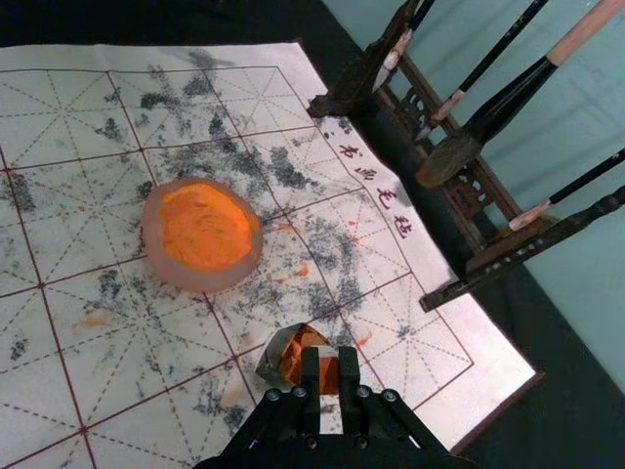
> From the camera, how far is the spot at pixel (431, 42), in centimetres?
Roughly 48.6 centimetres from the viewpoint.
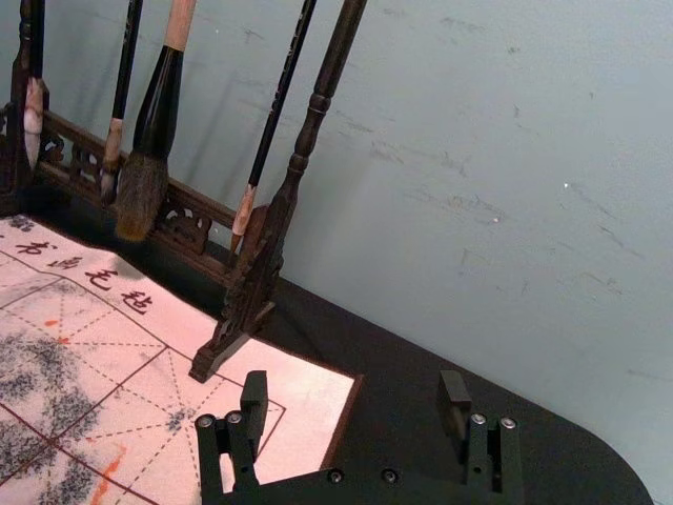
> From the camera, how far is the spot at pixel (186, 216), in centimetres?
Roughly 32.2 centimetres from the viewpoint.
